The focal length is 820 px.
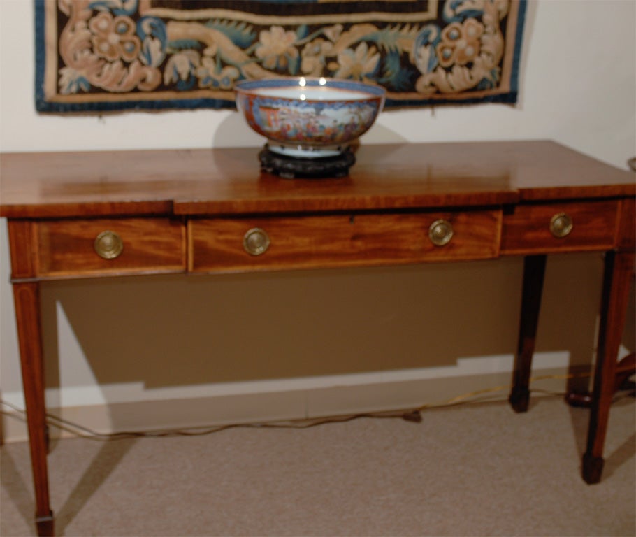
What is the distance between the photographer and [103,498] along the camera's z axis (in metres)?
1.86

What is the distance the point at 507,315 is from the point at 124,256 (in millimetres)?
1169

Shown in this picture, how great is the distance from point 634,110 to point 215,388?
4.31 ft

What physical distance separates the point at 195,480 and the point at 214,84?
3.03 feet

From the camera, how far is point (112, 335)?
6.67 feet

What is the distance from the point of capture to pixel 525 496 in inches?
74.8

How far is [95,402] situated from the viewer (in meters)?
2.08

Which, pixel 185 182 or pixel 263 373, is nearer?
pixel 185 182

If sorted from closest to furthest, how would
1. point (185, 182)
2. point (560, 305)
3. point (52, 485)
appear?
1. point (185, 182)
2. point (52, 485)
3. point (560, 305)

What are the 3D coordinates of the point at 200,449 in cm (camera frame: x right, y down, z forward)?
(-29, 45, 206)

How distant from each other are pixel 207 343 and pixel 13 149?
26.0 inches

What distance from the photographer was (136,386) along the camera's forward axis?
210cm

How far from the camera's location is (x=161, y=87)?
1.85 metres

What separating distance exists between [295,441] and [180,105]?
884 millimetres

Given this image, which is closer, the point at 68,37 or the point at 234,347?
the point at 68,37

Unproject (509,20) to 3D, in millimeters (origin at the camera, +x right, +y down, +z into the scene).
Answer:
(458, -592, 1963)

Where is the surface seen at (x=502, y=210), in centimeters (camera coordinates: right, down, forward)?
(37, -11, 163)

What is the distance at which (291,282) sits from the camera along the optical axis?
2086 millimetres

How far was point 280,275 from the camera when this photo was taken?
6.81ft

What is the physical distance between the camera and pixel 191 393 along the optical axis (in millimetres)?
2135

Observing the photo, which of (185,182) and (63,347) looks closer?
(185,182)

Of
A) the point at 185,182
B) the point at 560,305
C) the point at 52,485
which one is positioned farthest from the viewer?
the point at 560,305

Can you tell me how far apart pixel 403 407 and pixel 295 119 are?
100 centimetres
